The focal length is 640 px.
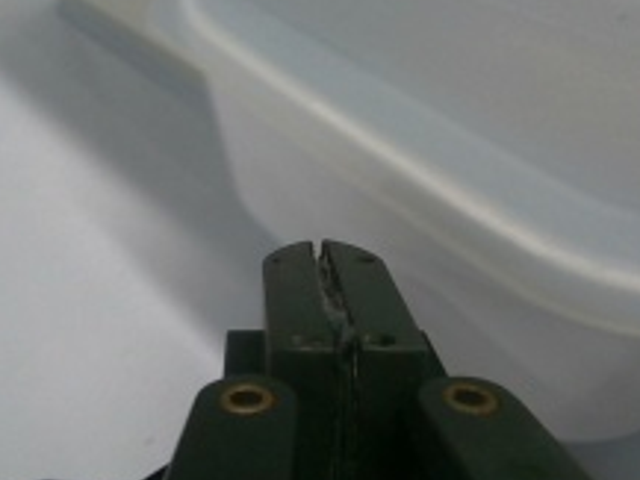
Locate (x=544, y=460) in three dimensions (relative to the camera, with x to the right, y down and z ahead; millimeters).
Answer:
(21, 21, 62)

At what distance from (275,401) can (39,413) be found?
11.4 cm

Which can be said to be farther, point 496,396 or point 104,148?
point 104,148

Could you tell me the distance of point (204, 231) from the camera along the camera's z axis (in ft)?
0.63

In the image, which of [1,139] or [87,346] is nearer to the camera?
[87,346]

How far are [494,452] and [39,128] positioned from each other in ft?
0.68

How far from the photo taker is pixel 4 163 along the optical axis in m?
0.21

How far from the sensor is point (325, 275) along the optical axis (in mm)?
100

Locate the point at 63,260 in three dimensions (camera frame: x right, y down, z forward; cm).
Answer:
(-7.7, 0.6, 18.7)

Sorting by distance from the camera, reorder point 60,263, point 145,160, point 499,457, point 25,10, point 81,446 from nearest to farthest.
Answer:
point 499,457 → point 81,446 → point 60,263 → point 145,160 → point 25,10

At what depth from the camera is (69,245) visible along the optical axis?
19.0cm

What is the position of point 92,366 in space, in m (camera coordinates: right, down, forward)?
(-0.061, 0.034, 0.165)

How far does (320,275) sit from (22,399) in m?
0.11

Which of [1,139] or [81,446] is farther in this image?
[1,139]

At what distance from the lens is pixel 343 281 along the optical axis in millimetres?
93

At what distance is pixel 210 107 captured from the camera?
0.736 feet

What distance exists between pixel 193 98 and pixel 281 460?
0.19 metres

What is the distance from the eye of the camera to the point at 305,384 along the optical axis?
7.7 cm

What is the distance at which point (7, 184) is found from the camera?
0.21 metres

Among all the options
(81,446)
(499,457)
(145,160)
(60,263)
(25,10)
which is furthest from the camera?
(25,10)

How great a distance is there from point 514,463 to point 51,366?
0.14 m

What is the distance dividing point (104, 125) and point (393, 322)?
171 millimetres

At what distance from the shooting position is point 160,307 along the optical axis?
0.18m
